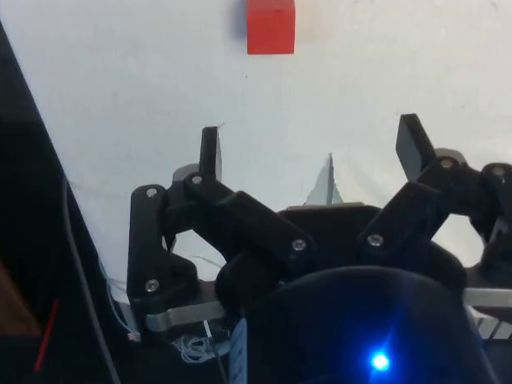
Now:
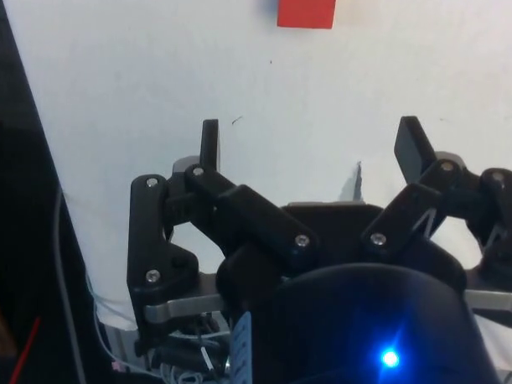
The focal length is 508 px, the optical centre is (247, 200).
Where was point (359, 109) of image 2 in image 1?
[326, 110]
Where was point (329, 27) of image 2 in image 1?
[292, 52]
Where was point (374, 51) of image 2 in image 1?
[333, 63]
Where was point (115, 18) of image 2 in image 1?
[108, 49]
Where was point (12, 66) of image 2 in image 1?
[6, 62]
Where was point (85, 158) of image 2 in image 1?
[91, 165]
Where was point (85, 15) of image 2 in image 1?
[83, 48]
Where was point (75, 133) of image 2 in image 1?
[81, 145]
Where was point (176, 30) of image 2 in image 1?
[162, 56]
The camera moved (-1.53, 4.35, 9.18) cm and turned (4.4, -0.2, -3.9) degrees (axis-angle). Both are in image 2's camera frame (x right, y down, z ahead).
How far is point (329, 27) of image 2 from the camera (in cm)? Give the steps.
In image 1: (292, 52)
Lens distortion: small
Corrected for the turn = (292, 52) rotated by (-4.4, 0.2, 3.9) degrees = (301, 97)
Disparity in y = 97 − 27 = 70 px
Pixels from centre = 97 − 200 = -103 px
Depth = (focal length × move down − pixels from centre × move ahead) / disparity = (508 × 4.35 − (-103) × 9.18) / 70 = (2209.8 − (-945.54)) / 70 = 3155.34 / 70 = 45.1 cm
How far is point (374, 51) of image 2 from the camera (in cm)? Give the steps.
In image 1: (333, 63)
Lens distortion: small
Corrected for the turn = (333, 63) rotated by (-4.4, 0.2, 3.9) degrees = (341, 110)
Disparity in y = 110 − 51 = 59 px
Pixels from centre = 110 − 200 = -90 px
Depth = (focal length × move down − pixels from centre × move ahead) / disparity = (508 × 4.35 − (-90) × 9.18) / 59 = (2209.8 − (-826.2)) / 59 = 3036 / 59 = 51.5 cm
